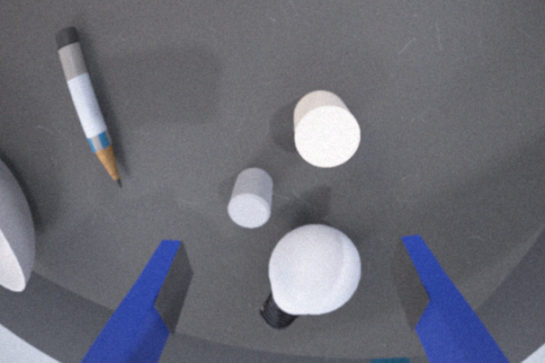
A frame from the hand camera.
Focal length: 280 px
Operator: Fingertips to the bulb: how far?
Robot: 37 millimeters.
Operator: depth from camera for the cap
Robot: 115 millimeters.
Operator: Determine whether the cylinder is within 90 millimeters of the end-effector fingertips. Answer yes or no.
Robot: Yes.
